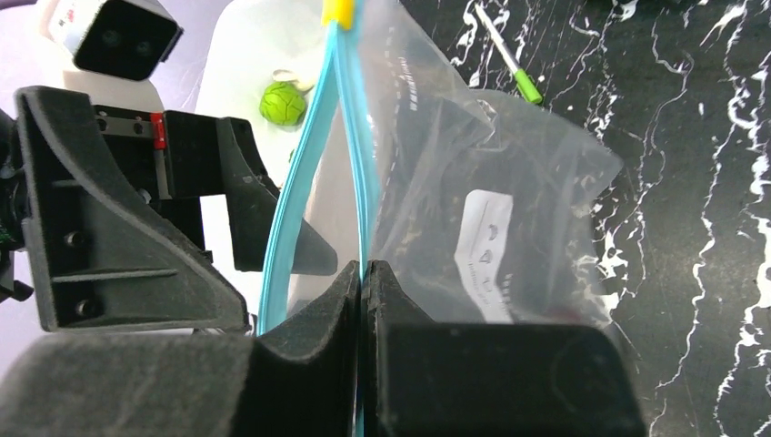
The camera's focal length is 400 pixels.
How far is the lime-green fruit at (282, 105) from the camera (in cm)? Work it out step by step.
Physical size ≈ 6.6 cm
Endpoints: (274, 123), (292, 85)
Apparent size = √((292 − 274)² + (123 − 85)²) = 42 px
Depth = focal length × physical size ÷ apparent size = 400 × 6.6 ÷ 42 = 62.9 cm
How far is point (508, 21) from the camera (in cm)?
44.3
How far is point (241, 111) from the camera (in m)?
0.639
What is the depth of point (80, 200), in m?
0.164
